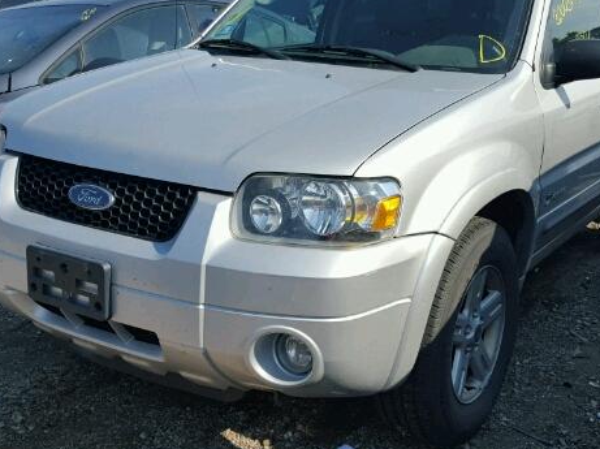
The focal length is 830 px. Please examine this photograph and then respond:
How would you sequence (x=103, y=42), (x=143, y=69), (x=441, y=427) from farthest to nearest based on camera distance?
(x=103, y=42), (x=143, y=69), (x=441, y=427)

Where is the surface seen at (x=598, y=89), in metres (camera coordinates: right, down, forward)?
(1.39, -0.63, 3.83)

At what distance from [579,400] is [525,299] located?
115cm

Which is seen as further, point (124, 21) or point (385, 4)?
point (124, 21)

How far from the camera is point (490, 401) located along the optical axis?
3.18m

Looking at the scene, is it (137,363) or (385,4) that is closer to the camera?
(137,363)

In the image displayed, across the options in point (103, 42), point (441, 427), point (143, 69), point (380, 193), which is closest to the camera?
point (380, 193)

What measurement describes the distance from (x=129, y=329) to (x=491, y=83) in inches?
62.7

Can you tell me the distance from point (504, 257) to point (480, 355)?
40 centimetres

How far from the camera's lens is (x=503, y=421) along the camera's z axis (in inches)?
131

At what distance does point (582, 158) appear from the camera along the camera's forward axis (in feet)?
12.4

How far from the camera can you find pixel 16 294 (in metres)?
2.88

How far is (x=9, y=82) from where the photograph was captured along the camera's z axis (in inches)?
191

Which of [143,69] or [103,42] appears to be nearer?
[143,69]

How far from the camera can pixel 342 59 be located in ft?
11.3

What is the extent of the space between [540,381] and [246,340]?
5.71 feet

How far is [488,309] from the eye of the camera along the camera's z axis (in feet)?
10.3

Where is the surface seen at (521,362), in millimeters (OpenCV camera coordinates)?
(1024, 639, 3822)

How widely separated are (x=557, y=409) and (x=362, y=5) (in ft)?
6.46

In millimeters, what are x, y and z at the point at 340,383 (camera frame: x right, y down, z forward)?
(122, 477, 2500)

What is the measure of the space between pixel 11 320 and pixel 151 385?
1.04 meters

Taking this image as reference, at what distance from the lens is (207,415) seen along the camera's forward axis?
333 cm

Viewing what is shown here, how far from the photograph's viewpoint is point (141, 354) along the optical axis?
2671mm
